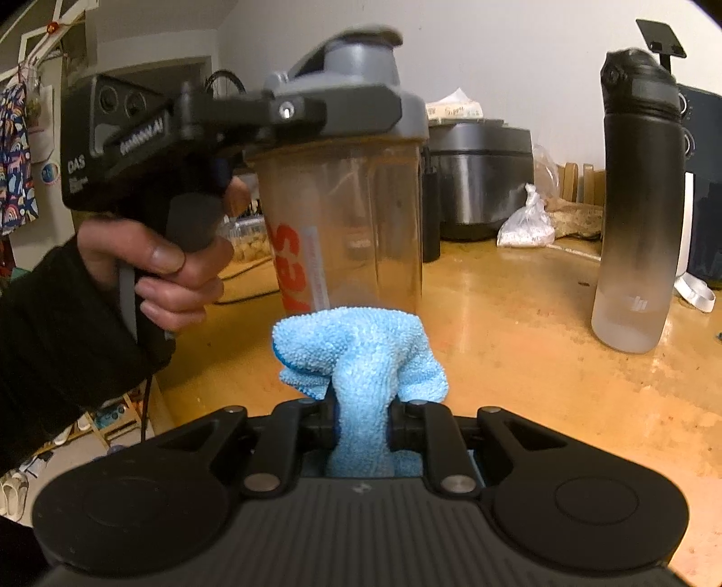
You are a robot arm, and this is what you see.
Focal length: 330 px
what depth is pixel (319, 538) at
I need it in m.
The camera is 0.042 metres from pixel (319, 538).
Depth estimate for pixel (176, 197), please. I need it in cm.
15.9 centimetres or so.
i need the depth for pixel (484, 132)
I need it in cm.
Maybe 46.6 centimetres.
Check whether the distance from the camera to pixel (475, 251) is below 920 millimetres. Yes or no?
yes
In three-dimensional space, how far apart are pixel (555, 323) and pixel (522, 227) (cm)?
My estimate is 30.0 centimetres.
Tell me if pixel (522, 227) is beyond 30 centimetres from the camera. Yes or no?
yes
